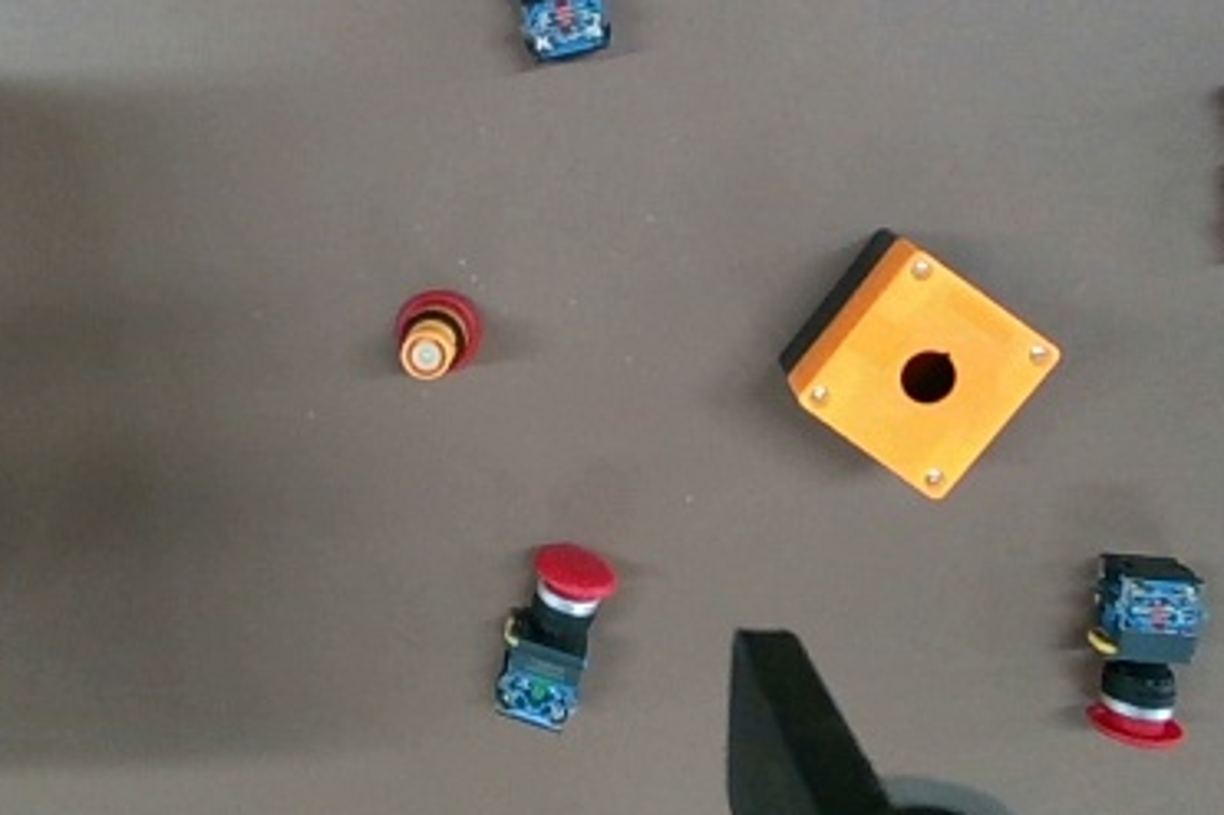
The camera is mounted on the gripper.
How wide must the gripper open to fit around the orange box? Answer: Roughly 8.2 centimeters
